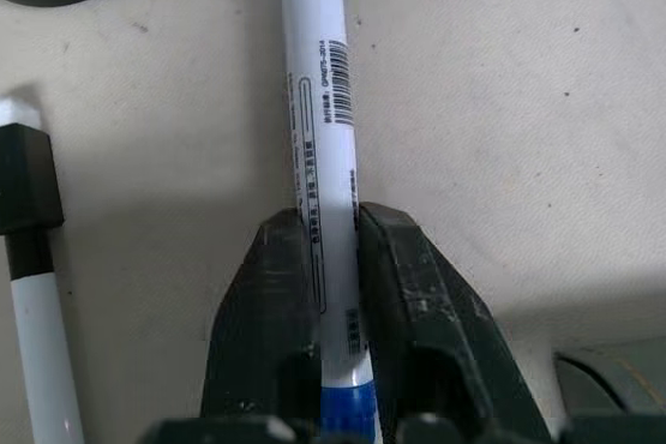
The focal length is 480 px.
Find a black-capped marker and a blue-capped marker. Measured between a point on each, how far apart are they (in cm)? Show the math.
Black-capped marker: at (22, 241), depth ~ 10.8 cm
Blue-capped marker: at (317, 84), depth ~ 9.8 cm
Offset across the image ~ 7.5 cm
Depth offset = 10.8 - 9.8 = 1.0 cm
Distance = sqrt(offset across the image**2 + depth offset**2) = sqrt(7.5**2 + 1.0**2) = 7.6 cm
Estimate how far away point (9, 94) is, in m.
0.124
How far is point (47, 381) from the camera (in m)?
0.105
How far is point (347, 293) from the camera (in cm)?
9.2
